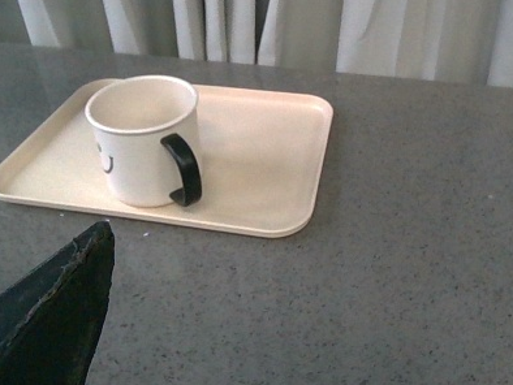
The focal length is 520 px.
The gripper's remaining advance to be level with the mug is 0.336 m.
